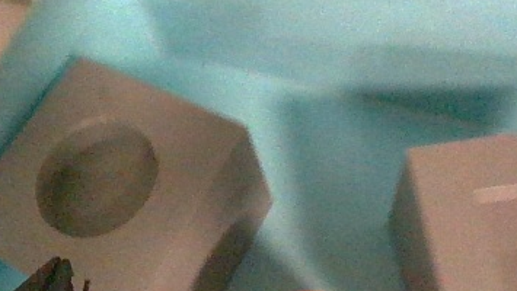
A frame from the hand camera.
Prompt: If this photo were rotated 180 degrees, would the round-recess cube located at (118, 198) end up right of centre?
Response: yes

Prompt: Is less or more of the round-recess cube located at (118, 198) found on the photo's right half than on its left half?
Response: less

